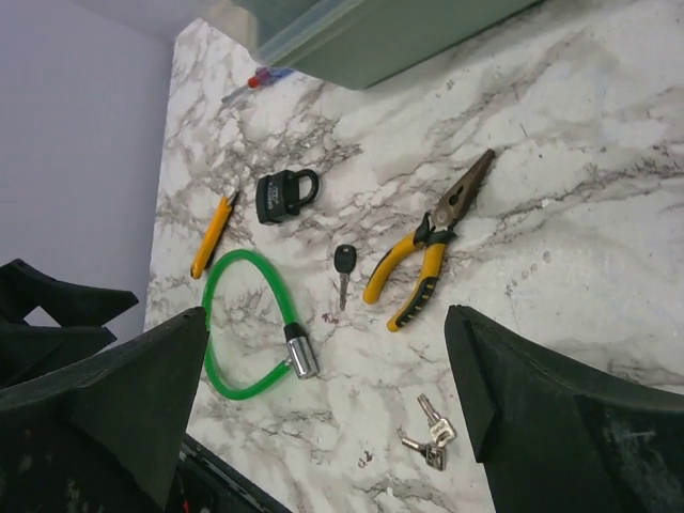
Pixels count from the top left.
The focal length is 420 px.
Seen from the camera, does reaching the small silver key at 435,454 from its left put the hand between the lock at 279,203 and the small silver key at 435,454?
yes

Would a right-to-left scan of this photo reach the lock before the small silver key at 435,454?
no

